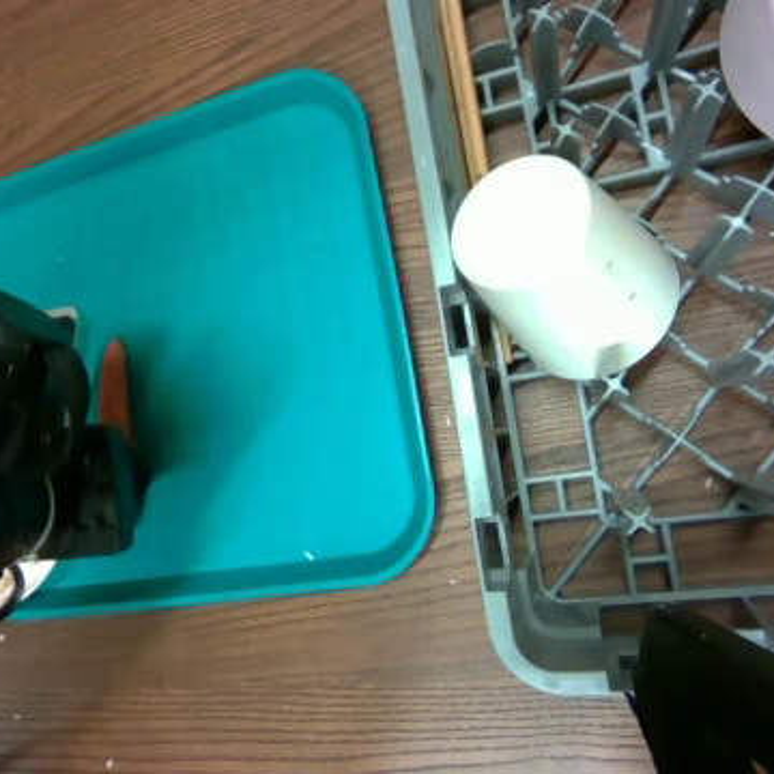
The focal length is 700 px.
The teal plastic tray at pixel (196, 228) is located 38.3 centimetres from the end effector's fingertips.
